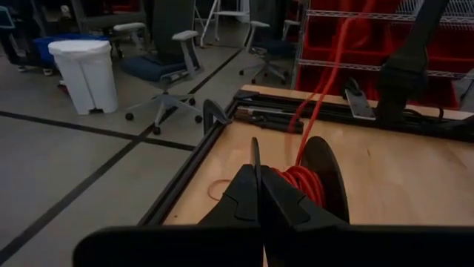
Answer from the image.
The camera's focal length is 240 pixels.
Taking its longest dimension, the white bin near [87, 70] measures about sixty-six centimetres.
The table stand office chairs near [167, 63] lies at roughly one hundred ninety centimetres from the camera.
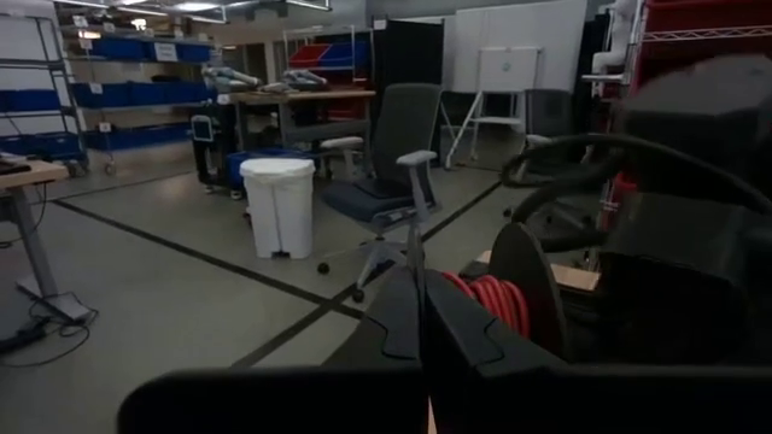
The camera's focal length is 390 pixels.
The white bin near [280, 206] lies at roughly two hundred forty-two centimetres from the camera.
